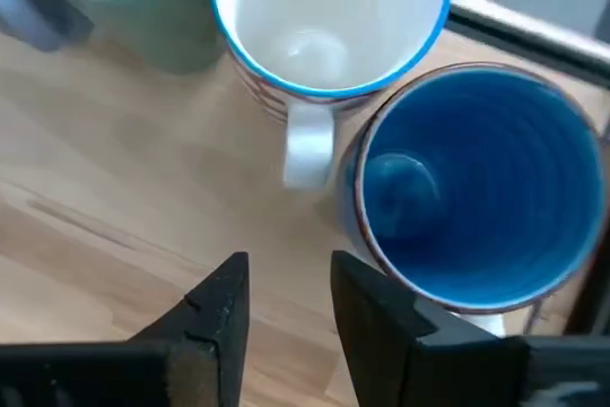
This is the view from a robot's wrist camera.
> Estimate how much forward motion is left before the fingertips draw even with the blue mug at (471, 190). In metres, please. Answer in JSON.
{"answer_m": 0.087}
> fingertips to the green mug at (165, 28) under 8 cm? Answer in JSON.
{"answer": false}
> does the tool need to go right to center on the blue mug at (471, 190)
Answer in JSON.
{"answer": true}
